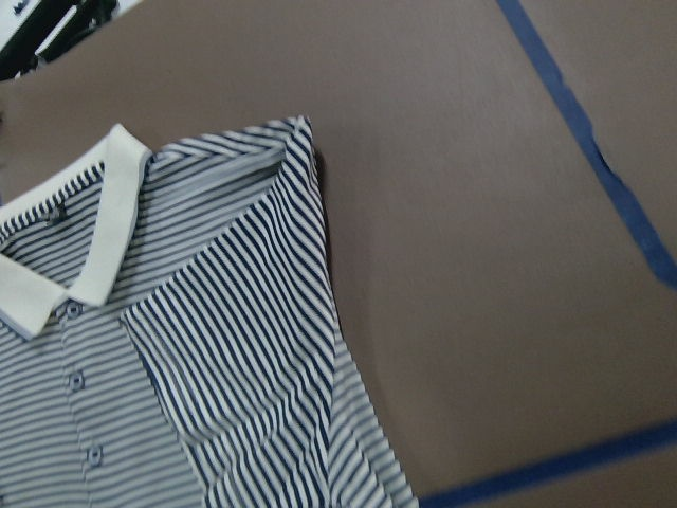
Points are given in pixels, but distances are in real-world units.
From point [5, 414] to point [214, 272] it is 19.5 cm.
The camera is separated from point [15, 145] by 40.6 cm.
The estimated distance from point [15, 145] to point [55, 306] is 15.9 cm.
